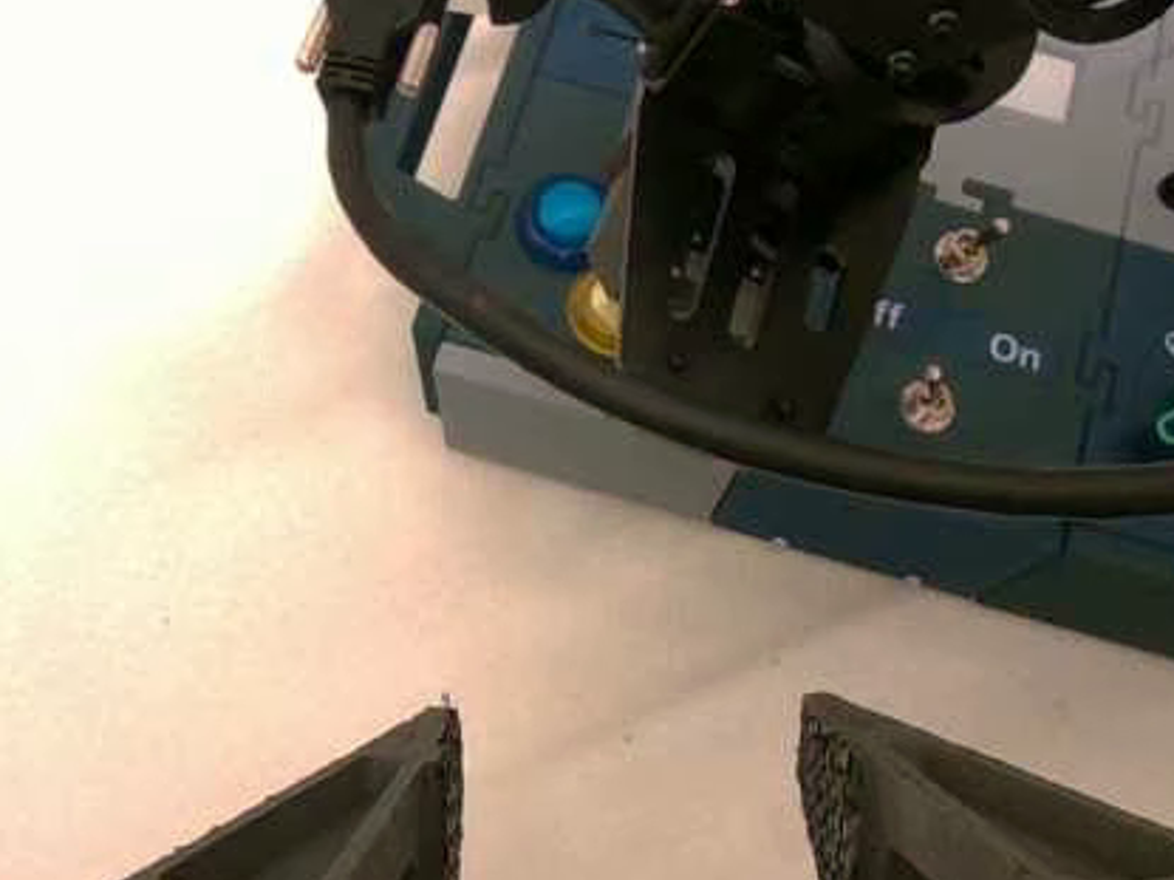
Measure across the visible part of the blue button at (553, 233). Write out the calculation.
Actual span ~ 2.9 cm
Opposite edges: (544, 264), (570, 178)
Span in the image = sqrt((570 - 544)**2 + (264 - 178)**2) = 90 px
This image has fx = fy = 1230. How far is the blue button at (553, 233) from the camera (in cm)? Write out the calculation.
Distance from the camera = focal length * actual span / span in the image = 1230 * 2.9 / 90 = 39.6 cm
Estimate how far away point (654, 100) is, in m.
0.251
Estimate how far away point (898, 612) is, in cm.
45.1
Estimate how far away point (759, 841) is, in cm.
43.0
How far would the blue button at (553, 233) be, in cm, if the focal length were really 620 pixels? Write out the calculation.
Distance from the camera = focal length * actual span / span in the image = 620 * 2.9 / 90 = 20.0 cm
